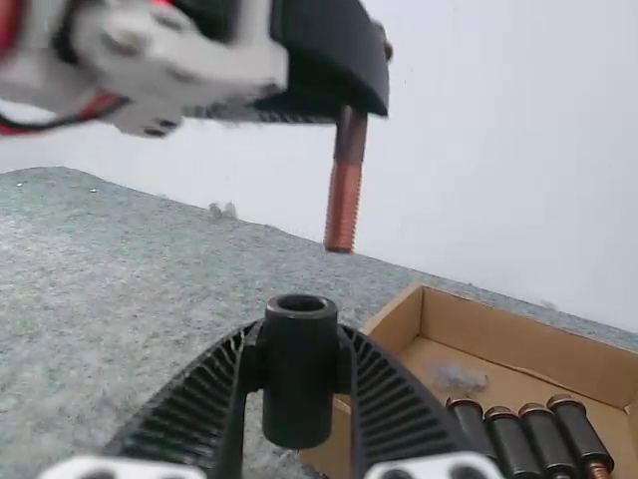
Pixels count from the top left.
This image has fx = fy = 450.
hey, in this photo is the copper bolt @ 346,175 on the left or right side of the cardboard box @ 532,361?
Left
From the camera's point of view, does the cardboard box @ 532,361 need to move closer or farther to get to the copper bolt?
Closer
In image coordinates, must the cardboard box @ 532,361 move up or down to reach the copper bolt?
Up
